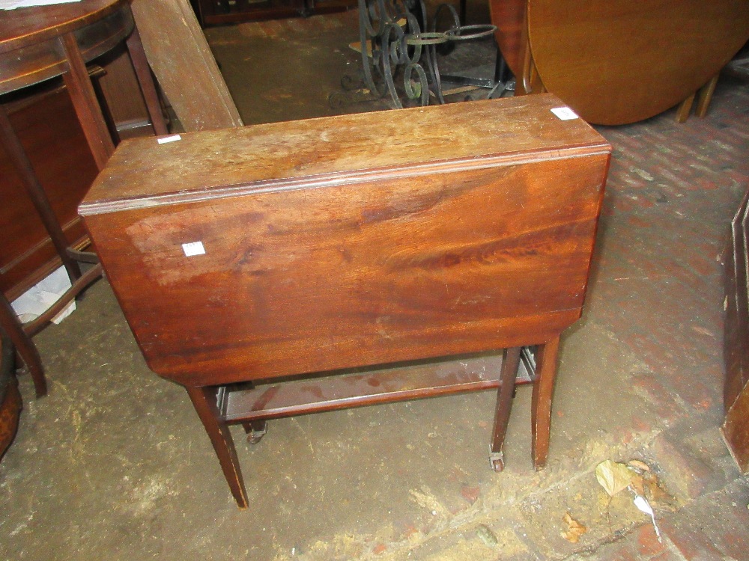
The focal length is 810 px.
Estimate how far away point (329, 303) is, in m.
1.024
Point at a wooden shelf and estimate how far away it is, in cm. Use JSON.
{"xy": [361, 389], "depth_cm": 124.5}
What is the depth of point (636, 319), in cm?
153.5
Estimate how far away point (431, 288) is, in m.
1.033
